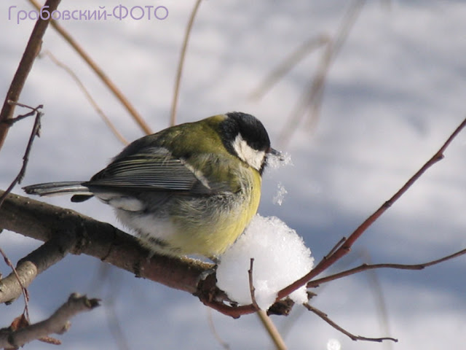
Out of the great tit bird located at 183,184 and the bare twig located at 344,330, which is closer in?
bare twig
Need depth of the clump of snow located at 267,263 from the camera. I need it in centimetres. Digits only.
42.3
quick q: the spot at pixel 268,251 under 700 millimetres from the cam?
yes
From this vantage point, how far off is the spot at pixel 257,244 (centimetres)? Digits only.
44.3
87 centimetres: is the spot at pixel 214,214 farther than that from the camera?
no
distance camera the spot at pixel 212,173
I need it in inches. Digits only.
19.7
